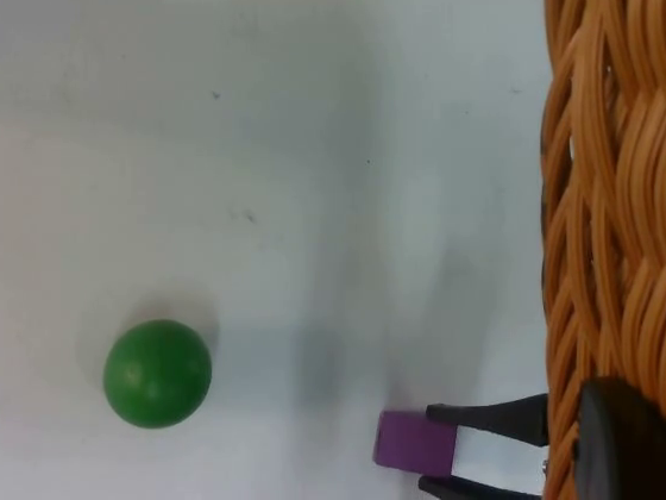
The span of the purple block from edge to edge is 3.0 centimetres.
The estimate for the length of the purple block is 4.2 centimetres.
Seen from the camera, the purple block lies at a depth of 39.2 centimetres.
